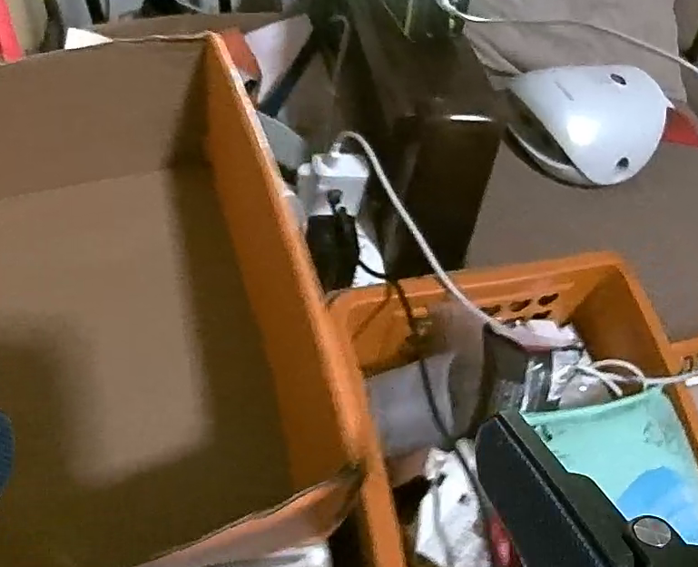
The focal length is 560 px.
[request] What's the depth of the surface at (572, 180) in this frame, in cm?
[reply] approximately 63 cm
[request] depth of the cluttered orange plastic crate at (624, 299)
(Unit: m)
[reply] approximately 0.39 m
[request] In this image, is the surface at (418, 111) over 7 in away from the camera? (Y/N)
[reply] Y
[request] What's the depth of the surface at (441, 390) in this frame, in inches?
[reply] approximately 13 in
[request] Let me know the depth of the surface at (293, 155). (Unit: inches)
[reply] approximately 24 in
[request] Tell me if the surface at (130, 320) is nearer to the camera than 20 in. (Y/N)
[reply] Y
